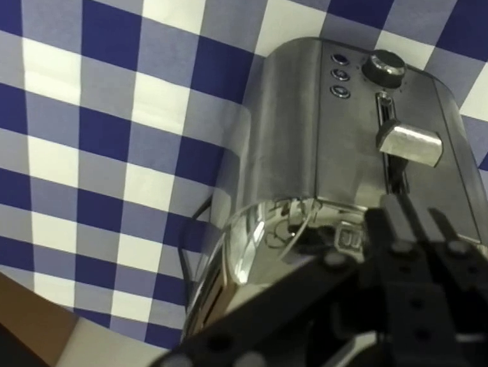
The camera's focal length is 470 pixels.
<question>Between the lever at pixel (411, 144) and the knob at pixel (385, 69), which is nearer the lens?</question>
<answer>Looking at the knob at pixel (385, 69) and the lever at pixel (411, 144), the camera sits closer to the lever.</answer>
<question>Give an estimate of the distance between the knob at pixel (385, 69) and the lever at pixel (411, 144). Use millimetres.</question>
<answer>Measured point to point, the knob at pixel (385, 69) and the lever at pixel (411, 144) are 84 millimetres apart.</answer>
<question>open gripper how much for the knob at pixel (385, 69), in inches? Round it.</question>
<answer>Edge to edge, the knob at pixel (385, 69) spans 1 inch.</answer>
